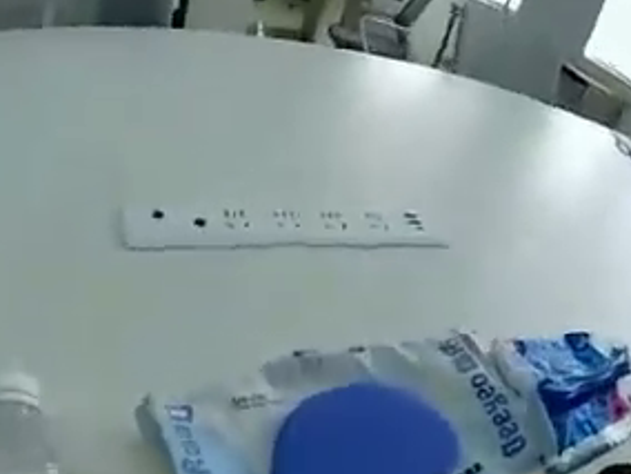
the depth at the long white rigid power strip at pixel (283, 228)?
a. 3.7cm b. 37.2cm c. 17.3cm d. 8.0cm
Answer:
b
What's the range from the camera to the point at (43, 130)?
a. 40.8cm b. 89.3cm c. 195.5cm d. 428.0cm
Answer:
a
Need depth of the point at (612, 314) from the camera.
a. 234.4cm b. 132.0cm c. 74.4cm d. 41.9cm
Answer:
d
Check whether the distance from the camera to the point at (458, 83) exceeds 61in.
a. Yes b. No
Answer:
b
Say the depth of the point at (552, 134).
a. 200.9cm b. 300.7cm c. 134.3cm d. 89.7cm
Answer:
d
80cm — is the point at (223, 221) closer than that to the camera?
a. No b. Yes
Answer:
b
